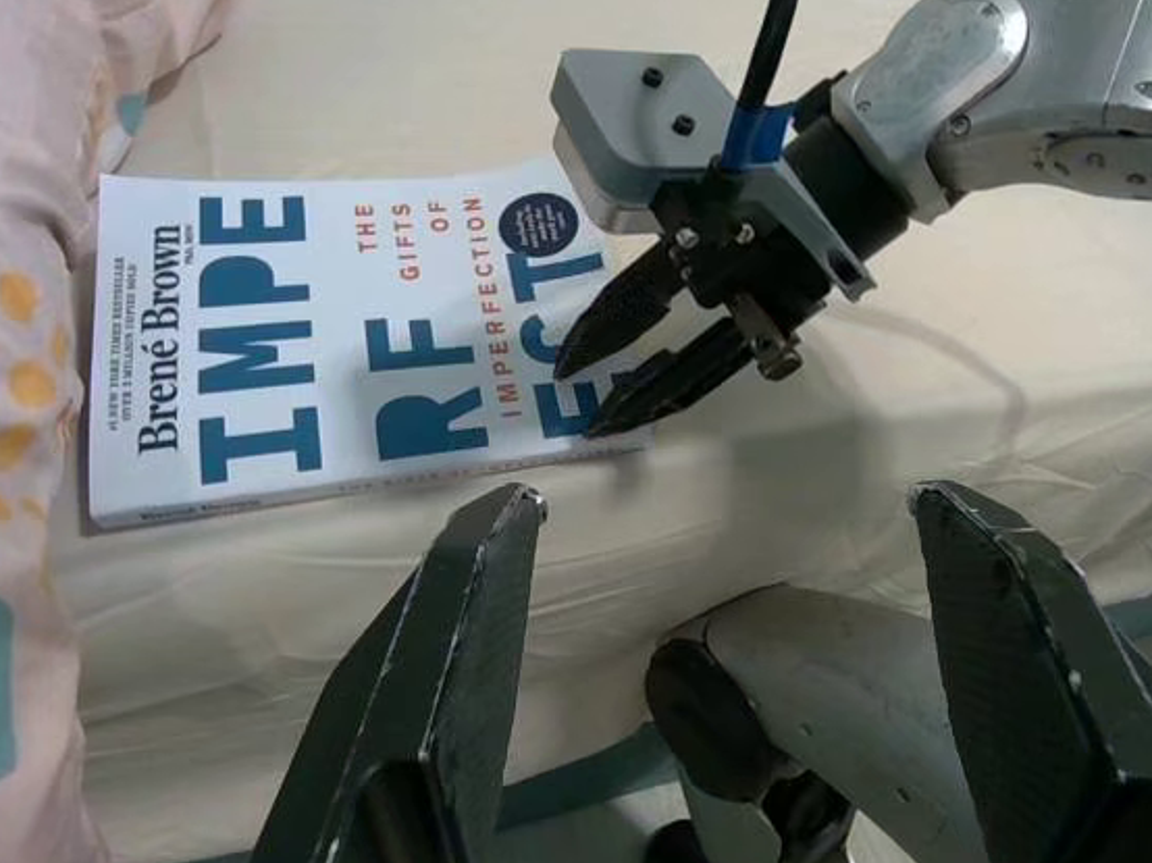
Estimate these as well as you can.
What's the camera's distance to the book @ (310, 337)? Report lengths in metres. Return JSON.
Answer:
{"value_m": 0.313}
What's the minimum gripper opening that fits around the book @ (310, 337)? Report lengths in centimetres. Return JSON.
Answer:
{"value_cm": 16.3}
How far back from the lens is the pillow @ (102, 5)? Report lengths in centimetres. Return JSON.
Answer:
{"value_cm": 35.6}
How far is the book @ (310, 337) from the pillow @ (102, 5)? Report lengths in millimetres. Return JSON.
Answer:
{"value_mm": 184}
